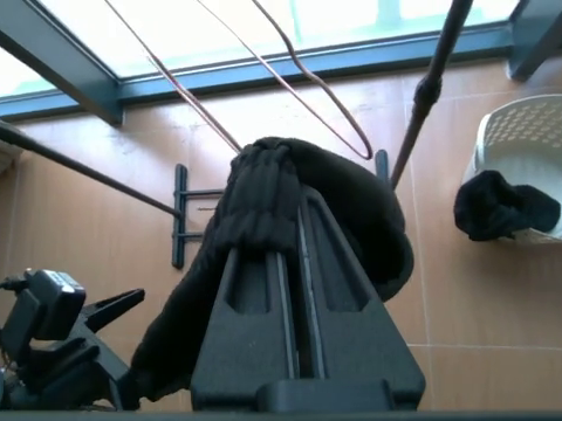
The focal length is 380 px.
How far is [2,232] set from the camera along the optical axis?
1.574 m

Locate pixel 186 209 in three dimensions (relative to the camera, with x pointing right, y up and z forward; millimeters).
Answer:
(-365, 1, 1437)

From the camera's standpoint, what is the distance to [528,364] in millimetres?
1165

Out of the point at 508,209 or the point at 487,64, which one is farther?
the point at 487,64

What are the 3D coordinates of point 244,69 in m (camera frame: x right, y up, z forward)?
(-0.145, 0.548, 1.466)

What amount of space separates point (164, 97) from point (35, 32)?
0.510 meters

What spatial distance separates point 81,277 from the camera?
1.465 m

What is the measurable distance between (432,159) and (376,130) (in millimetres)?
216

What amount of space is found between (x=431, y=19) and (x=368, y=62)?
257 mm

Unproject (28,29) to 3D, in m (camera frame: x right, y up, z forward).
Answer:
(-0.771, 0.554, 1.095)

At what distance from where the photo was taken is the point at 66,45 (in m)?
1.243

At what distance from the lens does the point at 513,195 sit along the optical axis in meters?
0.970

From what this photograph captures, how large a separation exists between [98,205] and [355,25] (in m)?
1.215

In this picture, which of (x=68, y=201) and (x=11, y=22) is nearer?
(x=11, y=22)

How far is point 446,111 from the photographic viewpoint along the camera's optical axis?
1362 millimetres

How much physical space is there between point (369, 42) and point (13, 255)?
1687 mm

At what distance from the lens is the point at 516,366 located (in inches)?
46.02

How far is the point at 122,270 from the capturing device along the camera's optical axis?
143.8 cm

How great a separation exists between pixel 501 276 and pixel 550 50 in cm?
70.1

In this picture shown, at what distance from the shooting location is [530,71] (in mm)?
1298
